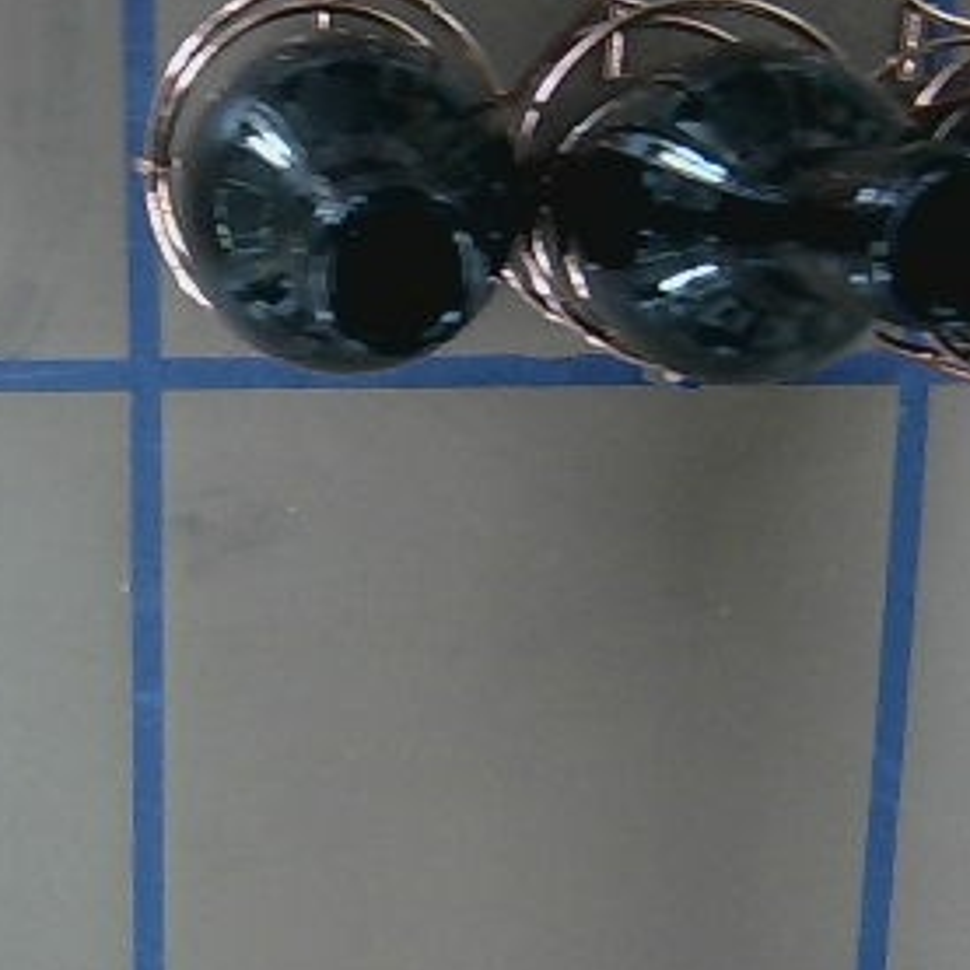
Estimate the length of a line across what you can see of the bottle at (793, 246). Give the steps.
True size ≈ 6.7 cm
Edges: (728, 51), (831, 360)
Size in pixels = √((831 − 728)² + (360 − 51)²) = 326 px
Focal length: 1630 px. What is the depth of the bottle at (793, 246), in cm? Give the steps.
Depth = focal length × true size ÷ size in pixels = 1630 × 6.7 ÷ 326 = 33.5 cm
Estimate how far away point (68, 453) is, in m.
0.503
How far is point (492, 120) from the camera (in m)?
0.329
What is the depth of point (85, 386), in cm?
49.9
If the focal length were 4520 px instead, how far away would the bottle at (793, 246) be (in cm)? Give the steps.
Depth = focal length × true size ÷ size in pixels = 4520 × 6.7 ÷ 326 = 92.9 cm
